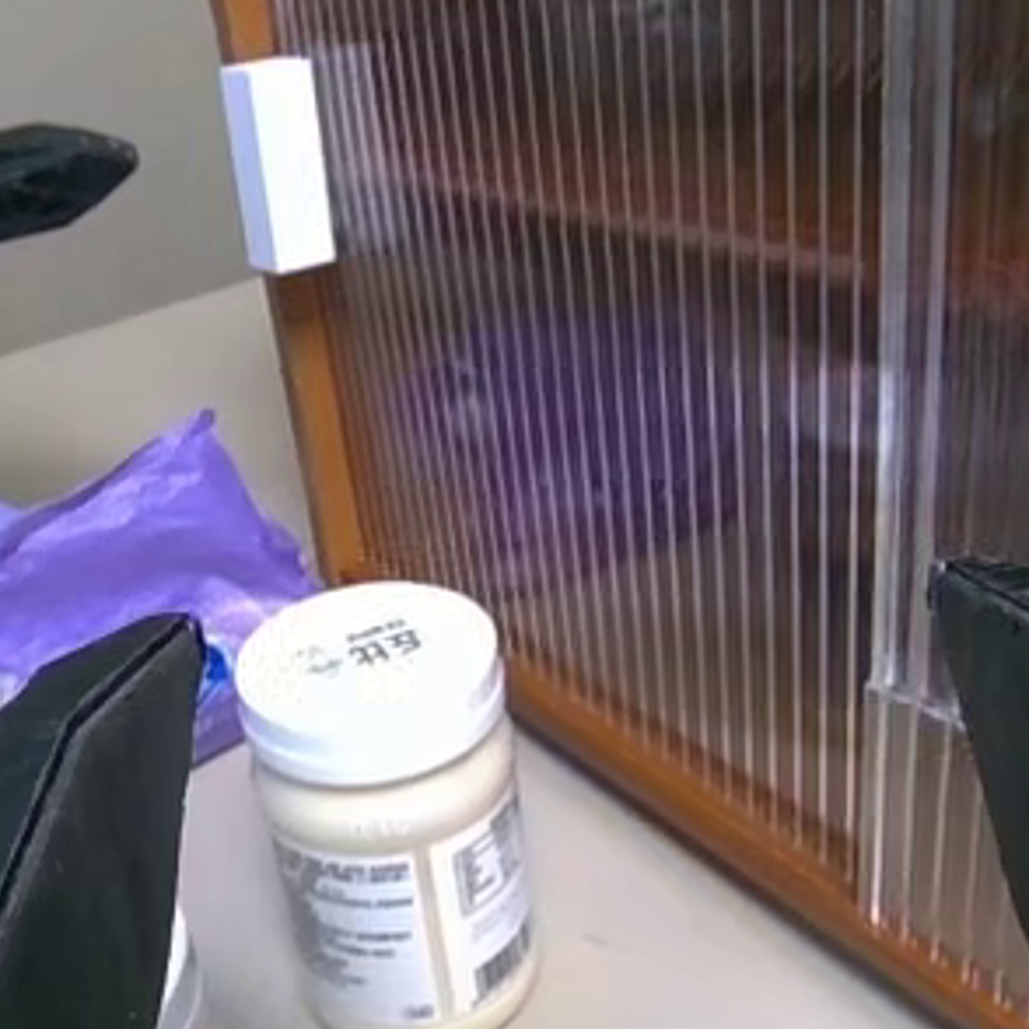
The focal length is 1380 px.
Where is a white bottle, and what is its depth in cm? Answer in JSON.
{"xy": [369, 691], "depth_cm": 25.4}
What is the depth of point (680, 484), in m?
0.298
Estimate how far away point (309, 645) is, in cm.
27.0
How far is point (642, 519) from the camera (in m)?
0.312
